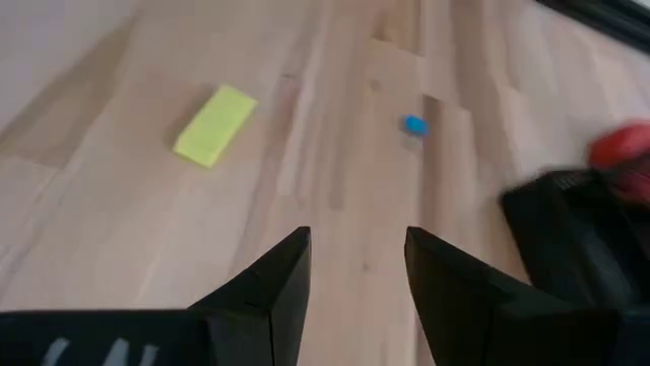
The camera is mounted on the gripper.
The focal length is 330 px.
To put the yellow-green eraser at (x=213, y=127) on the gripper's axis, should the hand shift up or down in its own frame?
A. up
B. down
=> A.
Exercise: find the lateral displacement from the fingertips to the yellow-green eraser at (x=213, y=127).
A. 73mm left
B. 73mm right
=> A.
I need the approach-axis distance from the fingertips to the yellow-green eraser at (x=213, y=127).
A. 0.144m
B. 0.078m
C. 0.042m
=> B.
